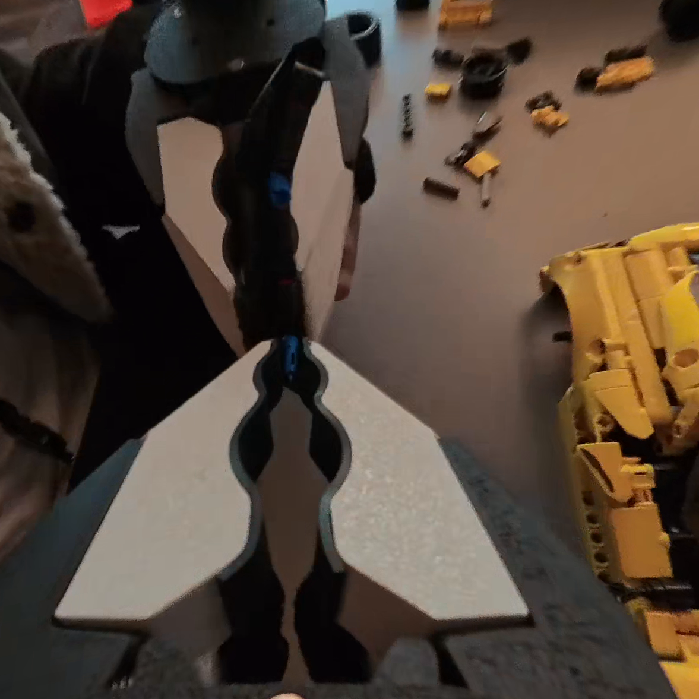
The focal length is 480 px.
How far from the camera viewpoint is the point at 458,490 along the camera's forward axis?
8.4cm

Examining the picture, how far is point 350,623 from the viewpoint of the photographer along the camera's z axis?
69 mm

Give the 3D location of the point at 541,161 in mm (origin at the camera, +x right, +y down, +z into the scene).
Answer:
(119, -117, 341)

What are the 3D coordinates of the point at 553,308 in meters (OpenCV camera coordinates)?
(0.108, -0.019, 0.282)

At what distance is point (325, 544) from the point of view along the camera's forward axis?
7.1cm

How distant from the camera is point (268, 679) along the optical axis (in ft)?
0.64

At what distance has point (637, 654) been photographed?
2.39 inches

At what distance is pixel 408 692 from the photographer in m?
0.05

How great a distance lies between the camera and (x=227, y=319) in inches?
6.12

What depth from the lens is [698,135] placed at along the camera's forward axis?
1.104 feet

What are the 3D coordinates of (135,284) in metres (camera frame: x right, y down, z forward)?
(-0.140, -0.039, 0.298)

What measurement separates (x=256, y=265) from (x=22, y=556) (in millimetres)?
96

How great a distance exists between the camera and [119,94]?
11.19 inches

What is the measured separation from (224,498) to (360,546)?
0.02m
